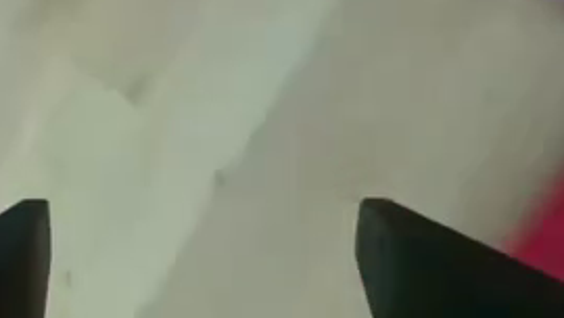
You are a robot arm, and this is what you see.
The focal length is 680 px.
camera range gap the surface at [201, 137] over the surface at [554, 310]:
20 cm
closer: the surface at [525, 116] or the surface at [36, 118]:
the surface at [525, 116]
estimated depth of the surface at [546, 88]:
25 cm
Distance (the surface at [36, 118], the surface at [364, 24]):
15 cm
the surface at [245, 67] depth (from camera):
27 cm
distance camera to the surface at [364, 24]:
26 cm
